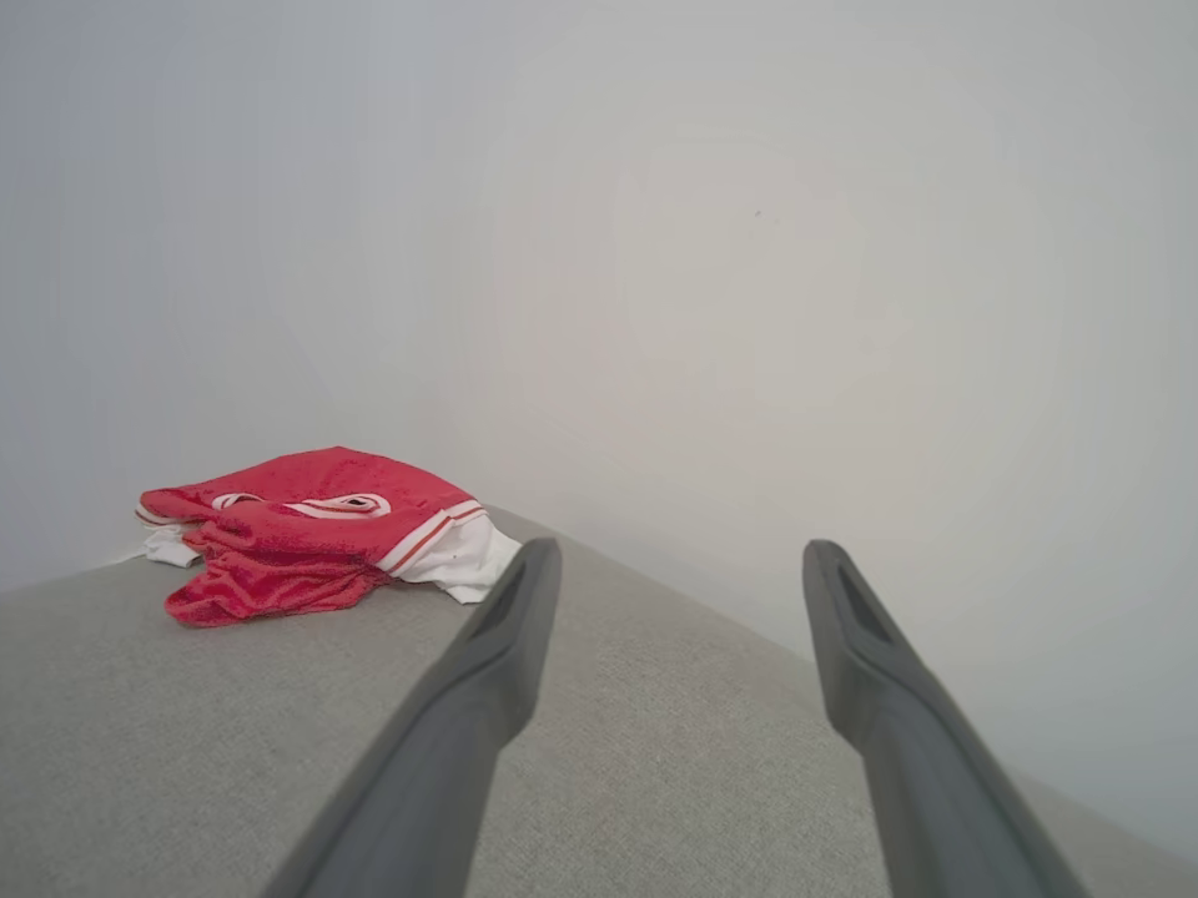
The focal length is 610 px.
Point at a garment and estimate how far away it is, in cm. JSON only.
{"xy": [328, 521], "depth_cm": 43.4}
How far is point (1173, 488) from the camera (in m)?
0.452
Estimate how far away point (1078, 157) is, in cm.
45.4
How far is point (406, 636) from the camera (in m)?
0.403
